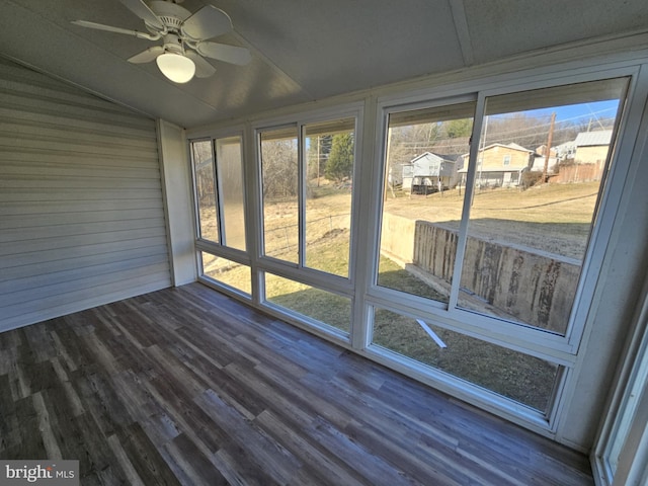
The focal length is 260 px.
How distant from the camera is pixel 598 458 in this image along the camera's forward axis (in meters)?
1.61

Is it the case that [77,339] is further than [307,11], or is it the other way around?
[77,339]

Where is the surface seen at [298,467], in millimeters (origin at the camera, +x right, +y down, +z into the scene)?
(-160, 1393, 1596)

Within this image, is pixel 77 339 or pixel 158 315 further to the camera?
pixel 158 315

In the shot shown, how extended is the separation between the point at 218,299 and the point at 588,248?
13.4ft

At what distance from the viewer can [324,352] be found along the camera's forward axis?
2709 mm

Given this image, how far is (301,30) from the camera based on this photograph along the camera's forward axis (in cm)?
173

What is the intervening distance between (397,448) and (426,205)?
5.88ft

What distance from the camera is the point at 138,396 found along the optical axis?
2090mm

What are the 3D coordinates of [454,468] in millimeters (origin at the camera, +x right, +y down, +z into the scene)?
(816, 1413, 1611)

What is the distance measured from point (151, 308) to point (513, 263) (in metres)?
4.24

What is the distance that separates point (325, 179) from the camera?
275cm

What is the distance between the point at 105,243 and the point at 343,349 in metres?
3.57

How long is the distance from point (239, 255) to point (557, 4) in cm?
370

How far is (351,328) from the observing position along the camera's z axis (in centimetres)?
269

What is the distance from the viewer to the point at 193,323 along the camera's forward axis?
3.22 metres

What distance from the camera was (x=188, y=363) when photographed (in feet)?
8.19

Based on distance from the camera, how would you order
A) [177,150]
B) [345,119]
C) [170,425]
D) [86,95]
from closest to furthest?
[170,425], [345,119], [86,95], [177,150]

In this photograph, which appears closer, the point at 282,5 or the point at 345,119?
the point at 282,5

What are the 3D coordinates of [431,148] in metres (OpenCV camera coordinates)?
(0.87, -0.76, 2.07)

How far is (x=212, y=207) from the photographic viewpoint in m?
4.10

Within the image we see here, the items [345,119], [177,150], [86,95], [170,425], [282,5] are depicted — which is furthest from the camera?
[177,150]

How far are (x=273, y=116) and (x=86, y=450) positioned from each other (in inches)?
126
